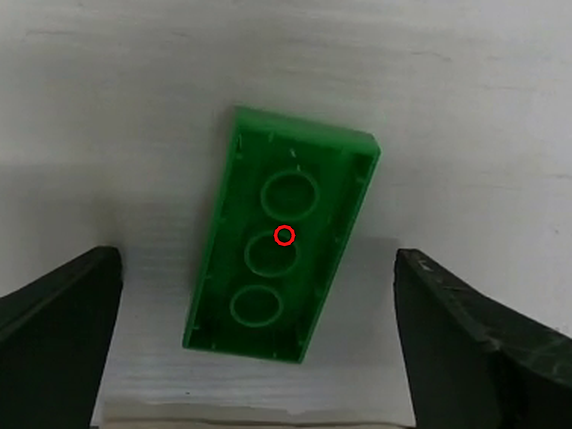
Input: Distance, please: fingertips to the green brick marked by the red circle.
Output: 1.6 cm
